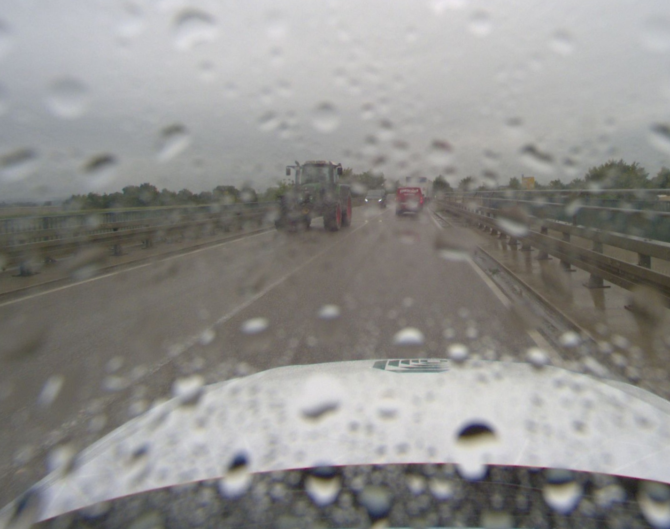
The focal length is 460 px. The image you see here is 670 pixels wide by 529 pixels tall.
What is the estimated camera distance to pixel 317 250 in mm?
11778

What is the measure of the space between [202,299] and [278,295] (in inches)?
40.7

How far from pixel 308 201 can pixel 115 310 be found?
13.0 m

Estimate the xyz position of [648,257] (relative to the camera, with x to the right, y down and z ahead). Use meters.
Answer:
(3.59, -0.04, 4.80)

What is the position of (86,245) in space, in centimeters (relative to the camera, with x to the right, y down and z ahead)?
(-517, -47, 1067)

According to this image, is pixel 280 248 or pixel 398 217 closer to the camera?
pixel 280 248

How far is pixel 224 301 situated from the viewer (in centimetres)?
676

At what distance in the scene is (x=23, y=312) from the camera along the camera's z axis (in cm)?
678

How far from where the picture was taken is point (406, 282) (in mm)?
7327

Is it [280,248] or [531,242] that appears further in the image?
[280,248]

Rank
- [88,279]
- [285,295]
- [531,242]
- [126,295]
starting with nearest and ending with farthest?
[285,295]
[126,295]
[531,242]
[88,279]

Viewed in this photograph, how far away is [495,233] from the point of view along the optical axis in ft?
45.1

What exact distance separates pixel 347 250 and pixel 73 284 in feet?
18.7

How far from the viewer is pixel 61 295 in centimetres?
777

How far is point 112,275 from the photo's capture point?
30.6 ft

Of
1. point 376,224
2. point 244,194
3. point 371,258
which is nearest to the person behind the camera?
point 371,258

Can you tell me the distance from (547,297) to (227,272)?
19.5 ft

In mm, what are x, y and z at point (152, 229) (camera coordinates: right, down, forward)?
(-4852, -1030, 13330)

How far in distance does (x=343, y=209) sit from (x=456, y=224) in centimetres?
490

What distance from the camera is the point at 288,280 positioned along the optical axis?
799cm

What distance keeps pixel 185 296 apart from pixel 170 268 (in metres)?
3.08

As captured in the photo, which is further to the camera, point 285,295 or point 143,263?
point 143,263

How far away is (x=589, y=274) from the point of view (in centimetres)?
645
